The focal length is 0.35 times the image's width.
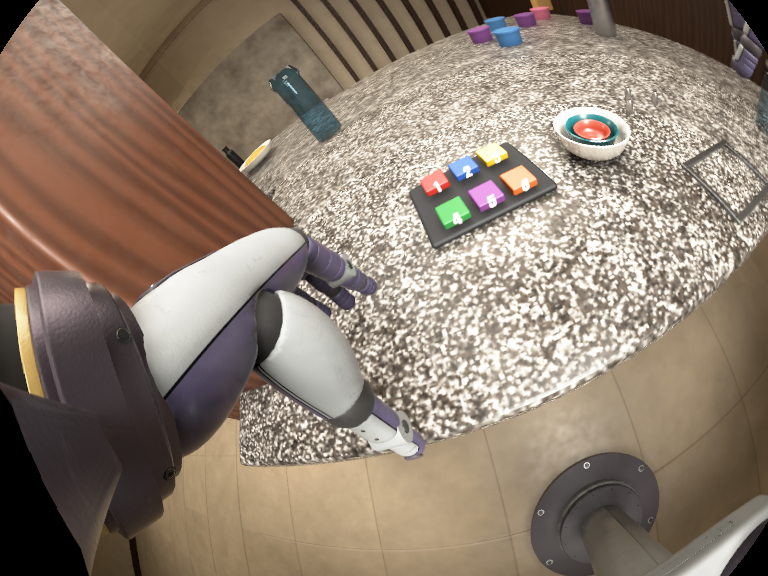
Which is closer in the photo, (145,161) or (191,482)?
(145,161)

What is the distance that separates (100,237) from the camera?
205 mm

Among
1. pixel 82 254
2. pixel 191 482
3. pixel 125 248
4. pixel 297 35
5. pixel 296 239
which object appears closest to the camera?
pixel 296 239

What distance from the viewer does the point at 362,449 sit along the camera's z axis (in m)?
0.299

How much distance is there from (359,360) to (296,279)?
282 millimetres

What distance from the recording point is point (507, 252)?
0.332 m

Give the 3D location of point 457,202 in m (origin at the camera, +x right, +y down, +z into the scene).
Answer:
(0.110, -0.128, 0.381)

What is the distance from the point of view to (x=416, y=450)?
5.18 inches

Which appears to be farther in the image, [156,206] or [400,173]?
[400,173]

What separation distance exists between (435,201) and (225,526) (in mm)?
2578

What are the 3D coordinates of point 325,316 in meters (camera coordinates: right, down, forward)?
(-0.020, 0.010, 0.092)

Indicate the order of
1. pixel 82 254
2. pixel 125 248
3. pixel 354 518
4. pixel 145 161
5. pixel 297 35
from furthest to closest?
pixel 297 35 → pixel 354 518 → pixel 145 161 → pixel 125 248 → pixel 82 254

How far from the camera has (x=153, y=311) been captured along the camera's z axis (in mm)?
47

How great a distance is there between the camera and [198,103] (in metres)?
2.670

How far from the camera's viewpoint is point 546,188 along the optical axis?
32.9cm

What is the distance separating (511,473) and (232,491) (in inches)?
76.95

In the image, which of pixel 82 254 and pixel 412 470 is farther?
pixel 412 470

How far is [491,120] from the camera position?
491mm

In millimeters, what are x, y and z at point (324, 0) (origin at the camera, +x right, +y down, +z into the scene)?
(-771, -3726, 2017)

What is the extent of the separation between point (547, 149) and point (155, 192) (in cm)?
66.8

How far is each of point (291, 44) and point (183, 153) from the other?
3.698 meters

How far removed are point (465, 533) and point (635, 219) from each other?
1223mm

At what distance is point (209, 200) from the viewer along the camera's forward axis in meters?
0.427
